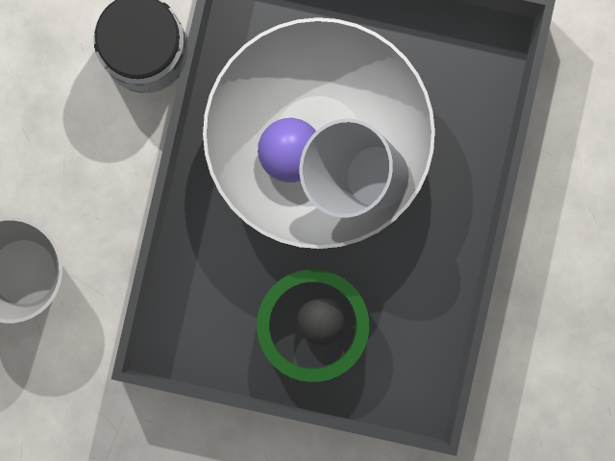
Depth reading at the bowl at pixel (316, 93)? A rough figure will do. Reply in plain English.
That's 1.7 meters.
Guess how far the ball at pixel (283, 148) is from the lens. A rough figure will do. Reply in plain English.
It's about 1.6 meters away.
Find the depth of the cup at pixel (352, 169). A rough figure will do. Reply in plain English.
Somewhere near 1.6 meters.
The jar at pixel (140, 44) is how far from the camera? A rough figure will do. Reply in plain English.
About 1.6 meters from the camera.
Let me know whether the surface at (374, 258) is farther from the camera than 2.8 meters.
No
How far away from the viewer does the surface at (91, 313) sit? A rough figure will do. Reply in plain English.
I'd say 1.6 meters.
